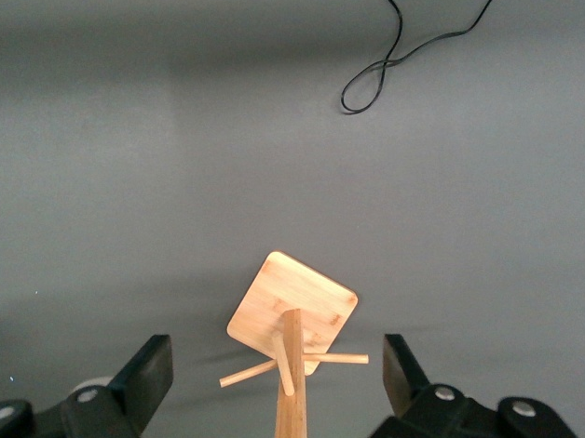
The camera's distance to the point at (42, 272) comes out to 577 mm.
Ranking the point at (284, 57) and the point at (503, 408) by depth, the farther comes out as the point at (284, 57).
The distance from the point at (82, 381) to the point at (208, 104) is 507 mm.
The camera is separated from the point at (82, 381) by 605 mm.
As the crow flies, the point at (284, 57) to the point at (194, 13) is 145 mm.
